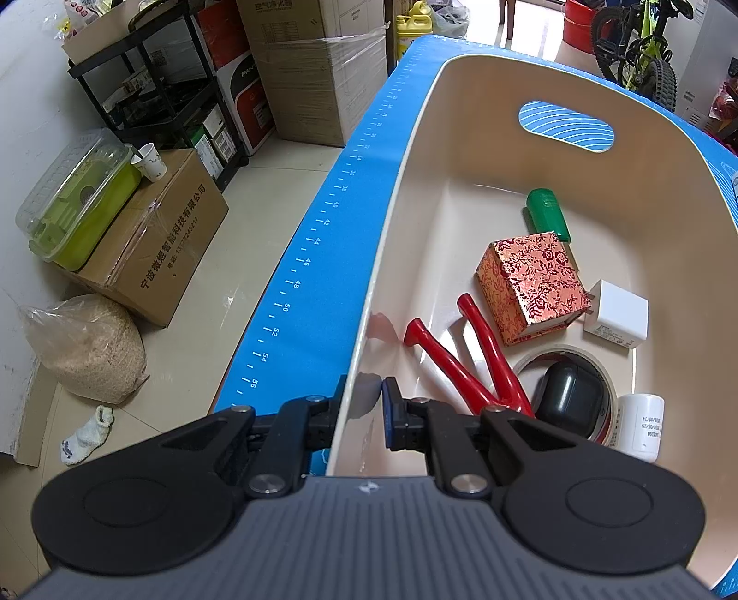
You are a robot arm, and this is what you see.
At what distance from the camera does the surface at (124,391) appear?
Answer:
0.647 m
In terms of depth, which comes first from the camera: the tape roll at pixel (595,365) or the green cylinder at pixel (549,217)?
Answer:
The tape roll
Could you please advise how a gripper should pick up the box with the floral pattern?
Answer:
Please grip it gently by two opposite sides so that the box is not crushed, then lift it straight up.
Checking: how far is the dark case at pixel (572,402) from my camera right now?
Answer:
0.170 m
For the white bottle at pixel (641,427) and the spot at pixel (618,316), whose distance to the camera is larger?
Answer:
The spot at pixel (618,316)
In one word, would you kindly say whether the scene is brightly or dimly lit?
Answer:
Brightly
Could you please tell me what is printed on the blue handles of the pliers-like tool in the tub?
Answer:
The tool's handles are actually red rather than blue, and no printing is visible on them.
